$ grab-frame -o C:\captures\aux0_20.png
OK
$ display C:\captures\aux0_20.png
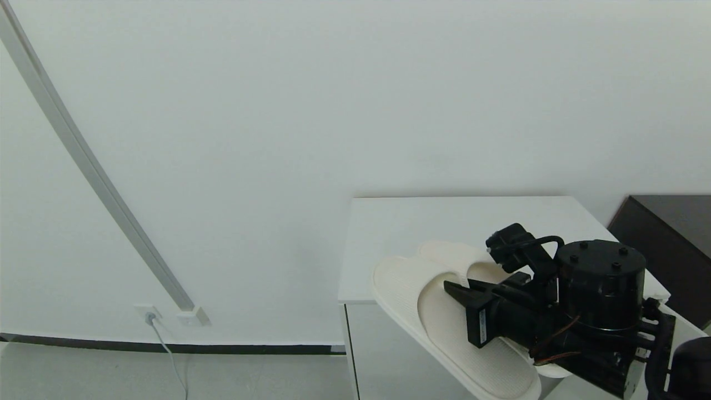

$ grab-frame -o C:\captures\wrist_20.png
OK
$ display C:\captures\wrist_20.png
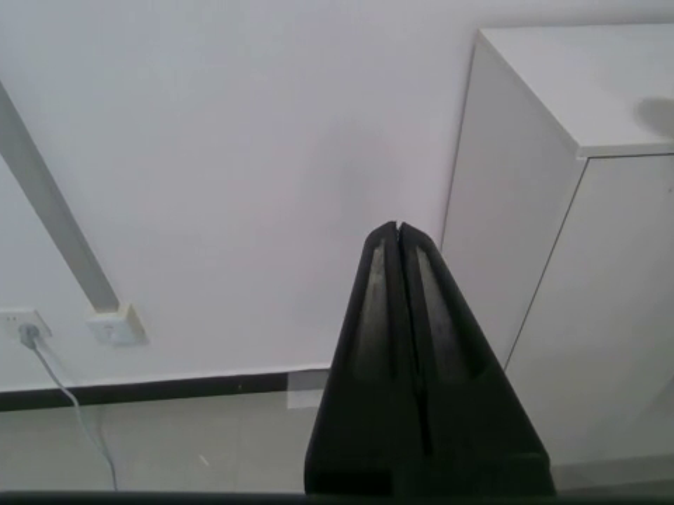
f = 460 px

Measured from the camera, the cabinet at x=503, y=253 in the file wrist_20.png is 54 centimetres away.
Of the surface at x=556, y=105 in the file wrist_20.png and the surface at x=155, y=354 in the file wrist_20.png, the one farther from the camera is the surface at x=155, y=354 in the file wrist_20.png.
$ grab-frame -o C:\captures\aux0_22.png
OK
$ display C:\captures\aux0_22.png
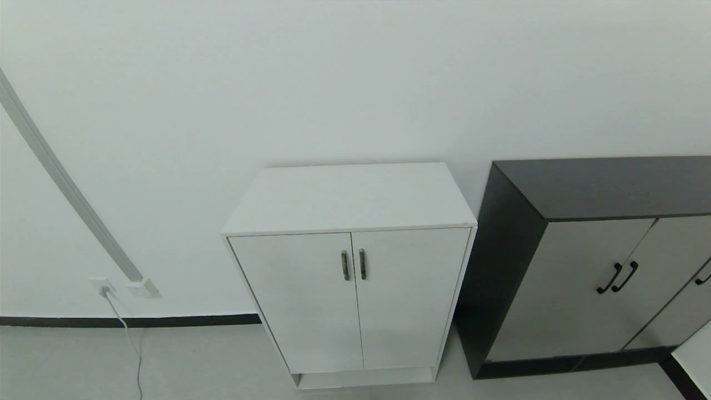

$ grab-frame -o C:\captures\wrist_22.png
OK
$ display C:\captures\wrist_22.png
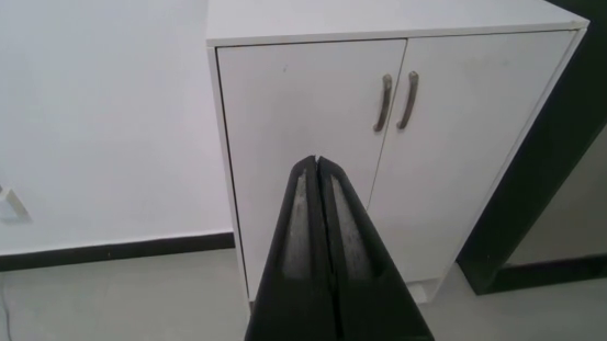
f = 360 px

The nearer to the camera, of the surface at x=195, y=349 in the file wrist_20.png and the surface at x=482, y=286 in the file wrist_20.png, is the surface at x=482, y=286 in the file wrist_20.png.
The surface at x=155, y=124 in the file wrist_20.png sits 66 centimetres from the camera.
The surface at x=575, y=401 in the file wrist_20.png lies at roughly 65 centimetres from the camera.
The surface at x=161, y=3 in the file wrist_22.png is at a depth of 72 centimetres.
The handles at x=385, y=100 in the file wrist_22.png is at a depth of 57 centimetres.
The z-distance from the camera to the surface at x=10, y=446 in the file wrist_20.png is 108 centimetres.
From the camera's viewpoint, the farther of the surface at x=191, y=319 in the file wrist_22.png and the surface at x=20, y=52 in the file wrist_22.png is the surface at x=191, y=319 in the file wrist_22.png.
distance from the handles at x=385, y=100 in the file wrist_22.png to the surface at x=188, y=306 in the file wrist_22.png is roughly 88 centimetres
